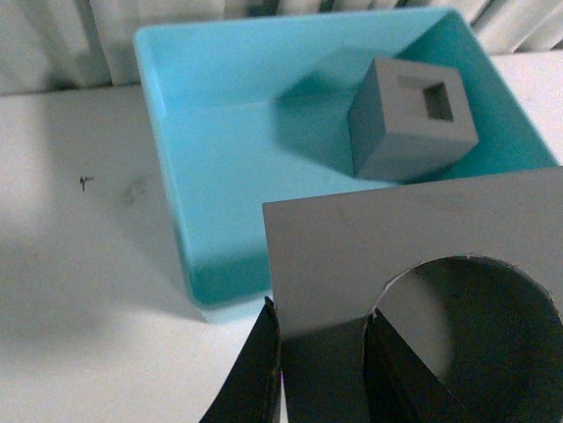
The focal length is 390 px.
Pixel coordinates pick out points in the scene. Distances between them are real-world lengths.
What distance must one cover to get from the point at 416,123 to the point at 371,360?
304 millimetres

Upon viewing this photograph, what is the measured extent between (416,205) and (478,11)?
462 mm

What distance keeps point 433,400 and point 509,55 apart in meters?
0.621

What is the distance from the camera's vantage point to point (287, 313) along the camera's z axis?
95mm

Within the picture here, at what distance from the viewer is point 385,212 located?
0.100 metres

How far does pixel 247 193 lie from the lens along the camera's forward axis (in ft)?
1.233

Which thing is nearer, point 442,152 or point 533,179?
point 533,179

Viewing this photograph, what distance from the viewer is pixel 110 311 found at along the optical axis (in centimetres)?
31.2

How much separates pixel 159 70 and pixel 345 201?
303 mm

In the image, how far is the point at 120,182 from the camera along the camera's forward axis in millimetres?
363

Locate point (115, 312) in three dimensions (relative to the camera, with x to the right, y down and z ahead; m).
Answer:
(-0.135, 0.082, 0.313)

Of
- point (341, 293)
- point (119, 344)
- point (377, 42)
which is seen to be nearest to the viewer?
point (341, 293)

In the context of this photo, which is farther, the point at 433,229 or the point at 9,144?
the point at 9,144

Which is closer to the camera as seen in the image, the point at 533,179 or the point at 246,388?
the point at 246,388

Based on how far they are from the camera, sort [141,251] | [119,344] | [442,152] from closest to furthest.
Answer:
[119,344] → [141,251] → [442,152]

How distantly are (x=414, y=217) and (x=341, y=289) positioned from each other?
0.026m

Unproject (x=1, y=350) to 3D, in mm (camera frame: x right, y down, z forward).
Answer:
(-212, 105, 287)

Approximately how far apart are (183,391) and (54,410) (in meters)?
0.092

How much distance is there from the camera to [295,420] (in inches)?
3.57

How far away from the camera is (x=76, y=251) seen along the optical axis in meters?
0.329

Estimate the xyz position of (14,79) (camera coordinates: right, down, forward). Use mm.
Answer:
(-252, -125, 367)

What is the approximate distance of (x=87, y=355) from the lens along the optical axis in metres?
0.295

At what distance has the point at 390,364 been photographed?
0.248 feet
